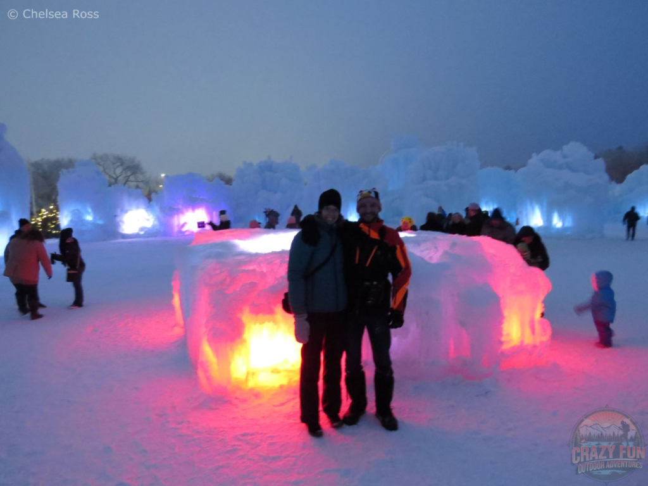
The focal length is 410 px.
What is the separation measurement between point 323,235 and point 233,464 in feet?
5.76

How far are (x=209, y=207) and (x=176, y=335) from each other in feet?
96.6

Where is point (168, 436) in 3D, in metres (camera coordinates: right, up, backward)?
(-1.24, -1.55, -3.29)

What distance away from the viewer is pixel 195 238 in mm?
7414

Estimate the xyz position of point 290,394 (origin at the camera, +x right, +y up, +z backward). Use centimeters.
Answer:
(-32, -143, -388)

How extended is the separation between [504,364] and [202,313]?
10.7 ft

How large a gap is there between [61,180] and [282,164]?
1739cm

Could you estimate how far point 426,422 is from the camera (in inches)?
133

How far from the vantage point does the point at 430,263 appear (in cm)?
434

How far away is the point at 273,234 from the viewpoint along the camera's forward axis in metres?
6.59

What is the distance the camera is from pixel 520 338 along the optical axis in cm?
467

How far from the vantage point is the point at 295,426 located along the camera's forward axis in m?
3.36

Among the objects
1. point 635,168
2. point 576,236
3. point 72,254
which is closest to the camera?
point 72,254

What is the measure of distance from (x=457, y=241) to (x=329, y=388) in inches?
94.7

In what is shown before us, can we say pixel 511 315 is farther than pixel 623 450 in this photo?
Yes

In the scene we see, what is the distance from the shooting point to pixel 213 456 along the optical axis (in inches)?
118

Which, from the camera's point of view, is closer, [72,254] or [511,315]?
[511,315]

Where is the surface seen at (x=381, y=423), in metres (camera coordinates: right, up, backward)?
(0.46, -1.45, -3.33)

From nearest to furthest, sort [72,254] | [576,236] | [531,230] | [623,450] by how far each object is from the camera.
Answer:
[623,450] < [531,230] < [72,254] < [576,236]

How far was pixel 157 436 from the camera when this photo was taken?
3.31 metres

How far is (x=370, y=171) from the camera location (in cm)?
3625

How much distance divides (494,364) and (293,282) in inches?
97.8
